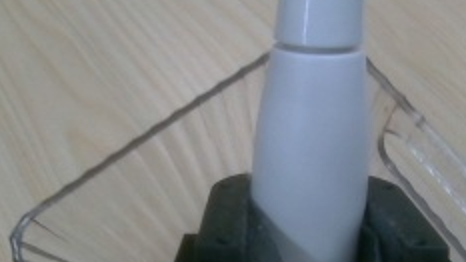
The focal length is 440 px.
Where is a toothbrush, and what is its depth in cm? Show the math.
Location: (311, 151)
Opposite edges: (252, 179), (366, 180)
Size in the image = √((366 - 252)² + (180 - 179)²) = 114 px
True size ≈ 2.3 cm
Distance = focal length × true size / size in the image = 440 × 2.3 / 114 = 8.9 cm
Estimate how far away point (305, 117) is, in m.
0.080
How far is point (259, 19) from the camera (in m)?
0.253
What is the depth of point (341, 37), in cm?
7.8
